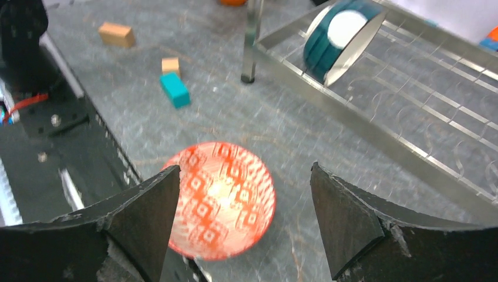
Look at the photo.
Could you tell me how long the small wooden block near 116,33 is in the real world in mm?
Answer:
59 mm.
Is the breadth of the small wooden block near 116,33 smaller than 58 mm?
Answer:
Yes.
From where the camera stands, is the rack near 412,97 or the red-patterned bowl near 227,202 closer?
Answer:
The red-patterned bowl.
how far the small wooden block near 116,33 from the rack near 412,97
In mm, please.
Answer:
512 mm.
